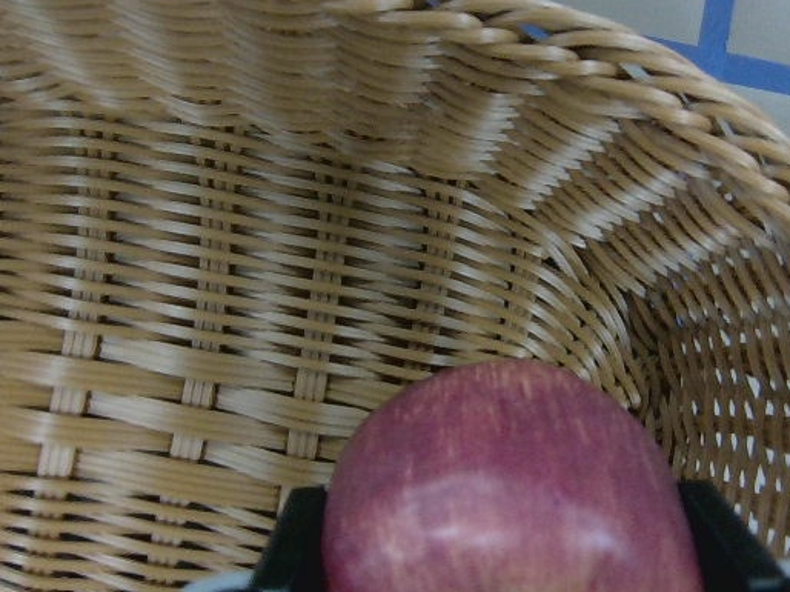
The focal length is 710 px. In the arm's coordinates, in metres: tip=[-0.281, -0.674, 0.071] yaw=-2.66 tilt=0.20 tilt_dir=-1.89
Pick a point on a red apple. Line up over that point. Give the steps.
Red apple: at (501, 494)
Going straight down, the gripper lands at: (498, 512)
Gap right in the picture: about -0.004 m
Gap up in the picture: about 0.010 m
Picture right, in the arm's axes = (cos(yaw), sin(yaw)) = (cos(-2.66), sin(-2.66)) = (-0.886, -0.463)
Picture up, in the arm's axes = (-sin(yaw), cos(yaw)) = (0.463, -0.886)
Move = gap right * picture right + gap up * picture up = -0.004 * (-0.886, -0.463) + 0.010 * (0.463, -0.886) = (0.008, -0.007) m
Target = tip + move = (-0.281, -0.674) + (0.008, -0.007) = (-0.273, -0.681) m
Distance to move = sqrt(0.008^2 + (-0.007)^2) = 0.011 m
Lined up before the move (within 0.02 m)? 0.011 < 0.02, so yes
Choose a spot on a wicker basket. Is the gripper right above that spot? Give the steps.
Wicker basket: at (283, 169)
Going straight down, the gripper lands at: (498, 512)
Gap right in the picture: about -0.051 m
Gap up in the picture: about 0.084 m
Picture right, in the arm's axes = (cos(yaw), sin(yaw)) = (cos(-2.66), sin(-2.66)) = (-0.886, -0.463)
Picture up, in the arm's axes = (-sin(yaw), cos(yaw)) = (0.463, -0.886)
Move = gap right * picture right + gap up * picture up = -0.051 * (-0.886, -0.463) + 0.084 * (0.463, -0.886) = (0.084, -0.051) m
Target = tip + move = (-0.281, -0.674) + (0.084, -0.051) = (-0.197, -0.725) m
Distance to move = sqrt(0.084^2 + (-0.051)^2) = 0.098 m
Lined up (within 0.02 m)? 0.098 >= 0.02, so no
